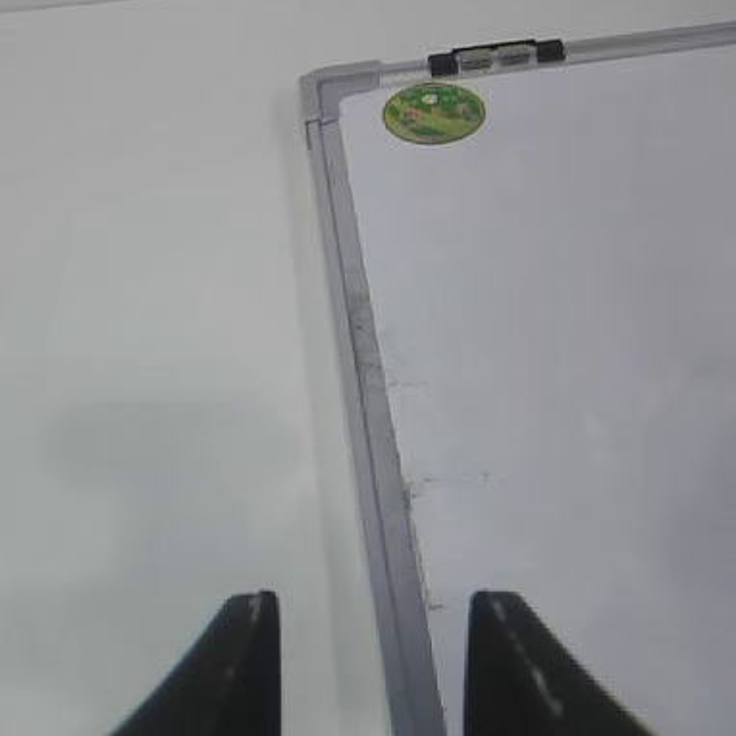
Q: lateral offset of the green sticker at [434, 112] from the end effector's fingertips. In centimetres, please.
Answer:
3.7 to the right
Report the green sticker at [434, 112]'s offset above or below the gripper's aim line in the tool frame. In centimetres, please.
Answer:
4.2 up
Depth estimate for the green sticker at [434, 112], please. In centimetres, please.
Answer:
51.4
